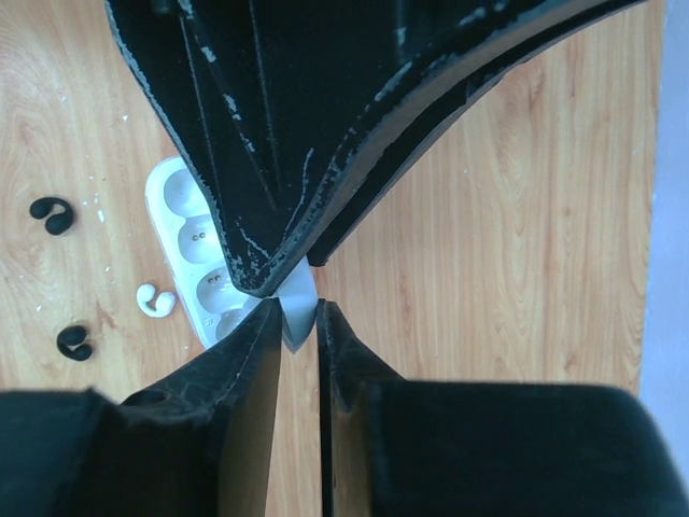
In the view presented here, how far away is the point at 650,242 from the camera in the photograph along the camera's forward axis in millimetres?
472

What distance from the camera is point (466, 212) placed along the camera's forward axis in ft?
1.328

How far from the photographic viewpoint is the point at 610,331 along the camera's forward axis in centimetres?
47.8

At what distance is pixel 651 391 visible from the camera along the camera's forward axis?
0.491m

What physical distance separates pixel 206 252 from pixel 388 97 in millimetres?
89

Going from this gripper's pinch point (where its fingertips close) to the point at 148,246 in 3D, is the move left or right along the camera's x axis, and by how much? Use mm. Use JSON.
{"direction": "left", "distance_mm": 127}

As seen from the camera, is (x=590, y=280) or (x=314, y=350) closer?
(x=314, y=350)

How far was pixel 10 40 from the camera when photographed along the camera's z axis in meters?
0.280

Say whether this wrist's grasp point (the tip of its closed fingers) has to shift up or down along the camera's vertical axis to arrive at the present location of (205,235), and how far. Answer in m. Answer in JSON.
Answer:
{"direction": "up", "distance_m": 0.024}

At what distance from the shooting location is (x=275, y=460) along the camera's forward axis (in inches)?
15.34

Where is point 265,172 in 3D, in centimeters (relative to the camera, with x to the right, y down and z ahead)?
(-1.7, -1.8, 9.7)

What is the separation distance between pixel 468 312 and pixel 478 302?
1.3cm

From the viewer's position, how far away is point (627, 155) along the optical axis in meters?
0.446

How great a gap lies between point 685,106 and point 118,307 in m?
0.508

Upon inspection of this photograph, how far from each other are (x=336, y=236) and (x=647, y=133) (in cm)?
44.0

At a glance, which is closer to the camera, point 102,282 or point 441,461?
point 441,461

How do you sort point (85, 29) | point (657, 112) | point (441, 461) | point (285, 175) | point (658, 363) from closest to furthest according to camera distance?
1. point (441, 461)
2. point (285, 175)
3. point (85, 29)
4. point (657, 112)
5. point (658, 363)

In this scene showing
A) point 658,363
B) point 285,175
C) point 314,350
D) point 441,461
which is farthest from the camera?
point 658,363

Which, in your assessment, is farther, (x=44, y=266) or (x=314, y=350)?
(x=314, y=350)

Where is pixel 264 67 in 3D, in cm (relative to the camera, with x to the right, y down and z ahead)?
(-1.5, -3.6, 8.5)

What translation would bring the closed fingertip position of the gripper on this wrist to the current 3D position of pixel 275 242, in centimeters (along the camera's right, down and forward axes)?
(0.0, -2.1, -4.1)

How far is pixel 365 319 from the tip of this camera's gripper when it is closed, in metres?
0.249

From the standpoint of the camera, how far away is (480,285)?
0.422 meters

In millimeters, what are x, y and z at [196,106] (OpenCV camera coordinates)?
(-33, -33, 99)

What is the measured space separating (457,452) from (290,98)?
0.070m

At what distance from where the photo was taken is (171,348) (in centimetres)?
34.6

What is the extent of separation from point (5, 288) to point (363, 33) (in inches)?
13.31
